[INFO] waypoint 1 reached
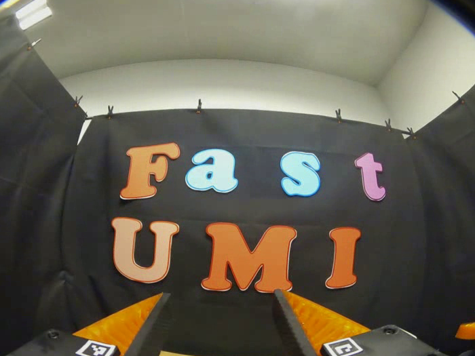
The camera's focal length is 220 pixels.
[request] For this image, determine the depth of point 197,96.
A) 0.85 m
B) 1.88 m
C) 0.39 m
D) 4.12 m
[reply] B
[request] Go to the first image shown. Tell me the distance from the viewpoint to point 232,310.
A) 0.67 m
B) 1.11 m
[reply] A
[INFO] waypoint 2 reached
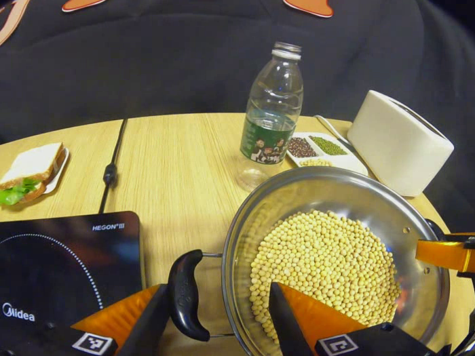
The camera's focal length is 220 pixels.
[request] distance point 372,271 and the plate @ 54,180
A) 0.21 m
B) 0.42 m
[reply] B
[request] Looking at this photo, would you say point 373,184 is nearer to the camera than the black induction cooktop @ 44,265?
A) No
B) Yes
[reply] A
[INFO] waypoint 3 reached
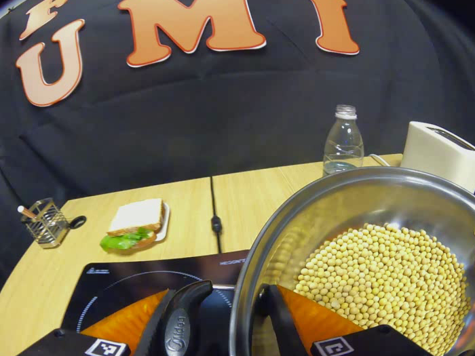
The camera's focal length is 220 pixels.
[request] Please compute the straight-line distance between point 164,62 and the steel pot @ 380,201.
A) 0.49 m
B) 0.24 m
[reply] A
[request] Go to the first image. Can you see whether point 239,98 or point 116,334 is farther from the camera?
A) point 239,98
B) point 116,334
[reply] A
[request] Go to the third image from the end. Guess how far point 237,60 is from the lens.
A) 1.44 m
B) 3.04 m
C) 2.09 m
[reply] C
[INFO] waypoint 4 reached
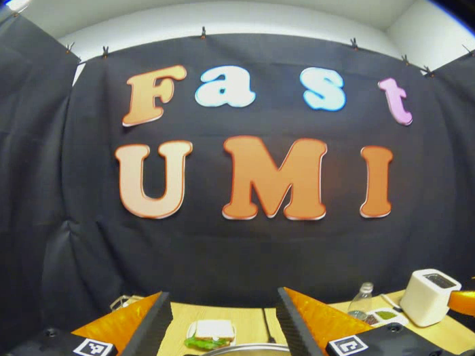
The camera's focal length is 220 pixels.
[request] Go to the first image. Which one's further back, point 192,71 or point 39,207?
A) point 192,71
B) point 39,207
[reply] A
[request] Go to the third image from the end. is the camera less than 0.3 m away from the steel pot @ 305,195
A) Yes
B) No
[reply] A
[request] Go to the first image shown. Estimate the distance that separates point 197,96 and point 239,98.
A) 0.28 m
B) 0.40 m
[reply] B
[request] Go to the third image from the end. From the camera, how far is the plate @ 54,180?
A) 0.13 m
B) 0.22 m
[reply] B
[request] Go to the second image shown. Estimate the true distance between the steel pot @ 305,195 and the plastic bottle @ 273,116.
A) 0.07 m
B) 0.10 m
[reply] B
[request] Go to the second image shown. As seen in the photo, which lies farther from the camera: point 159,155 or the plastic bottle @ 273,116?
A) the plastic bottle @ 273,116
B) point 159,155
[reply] B
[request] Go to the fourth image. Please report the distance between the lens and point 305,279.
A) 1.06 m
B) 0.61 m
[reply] B
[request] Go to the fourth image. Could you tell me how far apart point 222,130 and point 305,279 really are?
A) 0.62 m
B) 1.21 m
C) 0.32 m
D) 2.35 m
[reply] A
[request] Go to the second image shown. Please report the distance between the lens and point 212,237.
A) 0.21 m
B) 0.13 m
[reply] A
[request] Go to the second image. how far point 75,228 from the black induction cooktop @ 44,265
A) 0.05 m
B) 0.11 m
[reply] A
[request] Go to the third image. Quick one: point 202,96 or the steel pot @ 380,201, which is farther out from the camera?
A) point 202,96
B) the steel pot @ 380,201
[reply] A
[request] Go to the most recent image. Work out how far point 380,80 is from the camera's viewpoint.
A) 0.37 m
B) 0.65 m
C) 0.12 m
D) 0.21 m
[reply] B
